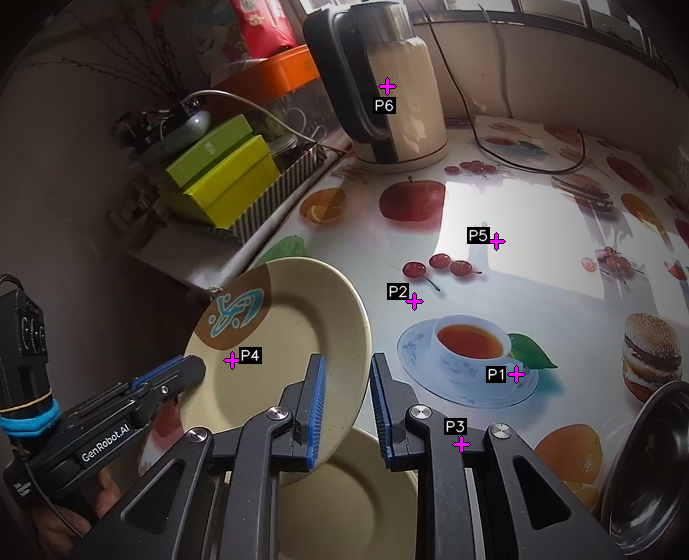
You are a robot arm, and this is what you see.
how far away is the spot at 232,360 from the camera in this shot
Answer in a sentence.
As far as I can tell, the spot at 232,360 is 0.16 m from the camera.
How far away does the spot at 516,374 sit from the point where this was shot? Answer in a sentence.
The camera is separated from the spot at 516,374 by 0.15 m.
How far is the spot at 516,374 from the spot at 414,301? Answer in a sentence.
The spot at 414,301 lies at a distance from the spot at 516,374 of about 0.10 m.
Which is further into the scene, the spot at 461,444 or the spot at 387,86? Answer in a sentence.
Of the spot at 461,444 and the spot at 387,86, the more distant from the viewpoint is the spot at 387,86.
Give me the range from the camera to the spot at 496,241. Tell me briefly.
The depth of the spot at 496,241 is 0.21 m.
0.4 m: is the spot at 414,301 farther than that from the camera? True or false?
false
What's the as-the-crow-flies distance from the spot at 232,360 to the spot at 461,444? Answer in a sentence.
Measured in 3D, the distance from the spot at 232,360 to the spot at 461,444 is 0.15 m.
